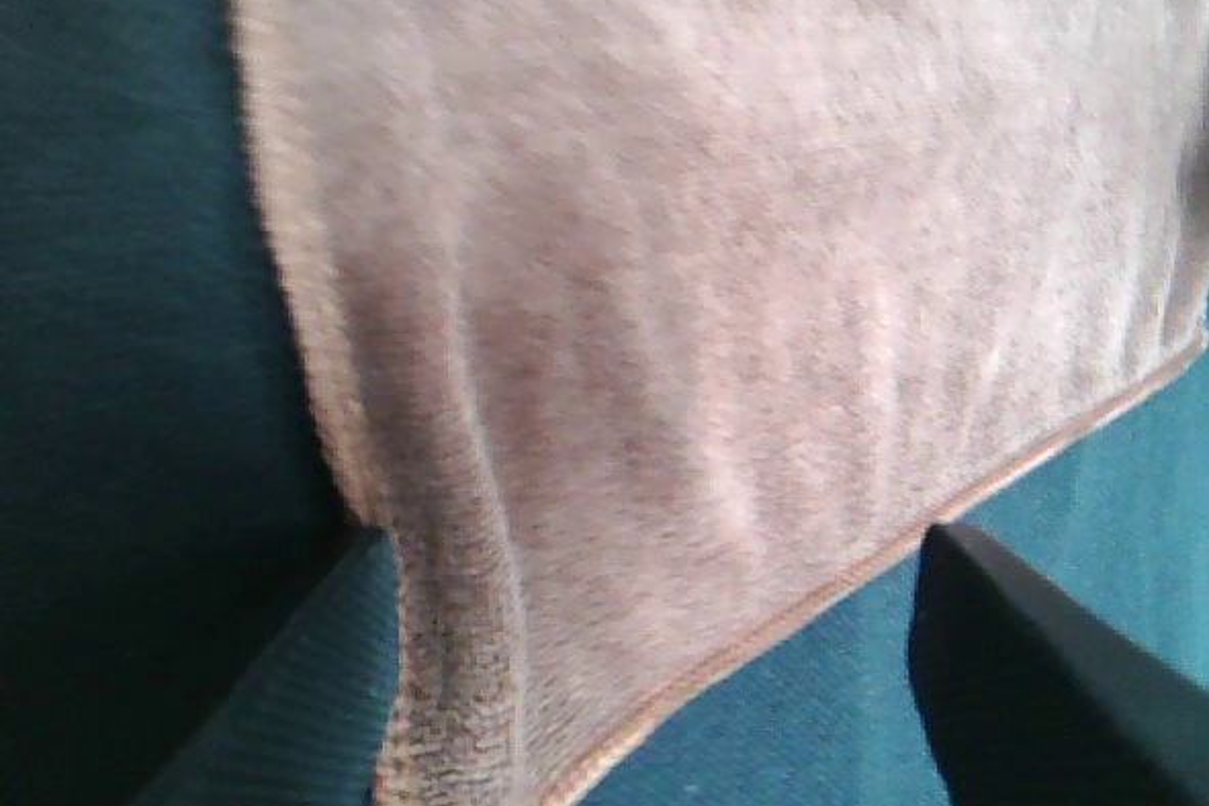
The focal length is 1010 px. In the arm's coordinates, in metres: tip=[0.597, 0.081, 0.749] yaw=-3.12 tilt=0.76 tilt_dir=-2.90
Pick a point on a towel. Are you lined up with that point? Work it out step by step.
Towel: at (717, 256)
Spot straight below the gripper: (522, 535)
Gap right in the image ≈ 0.042 m
Gap up in the image ≈ 0.035 m
Image right, in the arm's axes = (cos(yaw), sin(yaw)) = (cos(-3.12), sin(-3.12)) = (-1.000, -0.022)
Image up, in the arm's axes = (-sin(yaw), cos(yaw)) = (0.022, -1.000)
Move = gap right × image right + gap up × image up = 0.042 × (-1.000, -0.022) + 0.035 × (0.022, -1.000) = (-0.041, -0.036) m
Target = tip + move = (0.597, 0.081) + (-0.041, -0.036) = (0.556, 0.045) m
Length of the move = √((-0.041)² + (-0.036)²) = 0.055 m
Lined up (within 0.02 m)? 0.055 ≥ 0.02, so no
